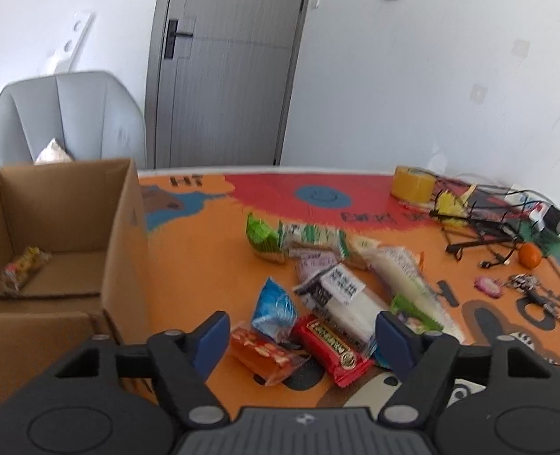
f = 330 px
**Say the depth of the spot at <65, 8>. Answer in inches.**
roughly 48.2 in

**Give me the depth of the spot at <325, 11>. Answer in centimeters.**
roughly 154.0 cm

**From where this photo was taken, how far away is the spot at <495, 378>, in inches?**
roughly 2.4 in

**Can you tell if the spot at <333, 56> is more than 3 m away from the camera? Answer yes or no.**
no

